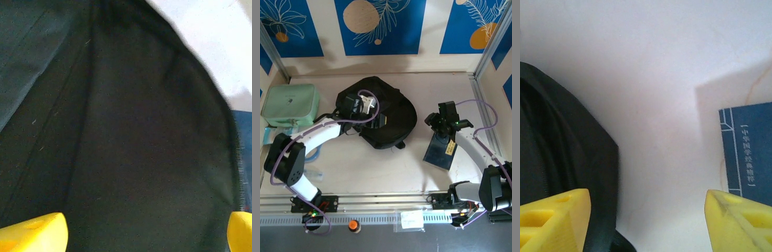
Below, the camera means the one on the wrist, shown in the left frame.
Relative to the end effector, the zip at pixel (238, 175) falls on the right.
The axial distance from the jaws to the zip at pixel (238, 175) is 11.0cm.
